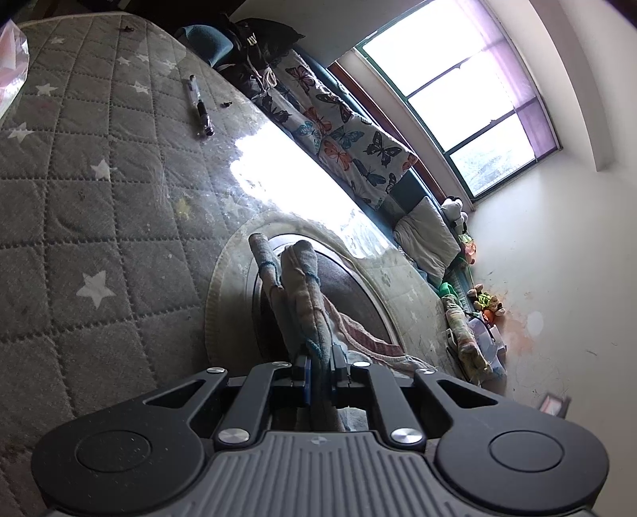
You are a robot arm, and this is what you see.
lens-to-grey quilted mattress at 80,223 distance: 0.14 metres
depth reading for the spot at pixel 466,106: 2.29 metres
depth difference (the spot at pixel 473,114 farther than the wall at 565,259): 0.57 metres
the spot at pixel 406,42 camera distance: 1.95 metres
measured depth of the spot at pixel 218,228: 0.24 metres
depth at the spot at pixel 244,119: 0.39 metres
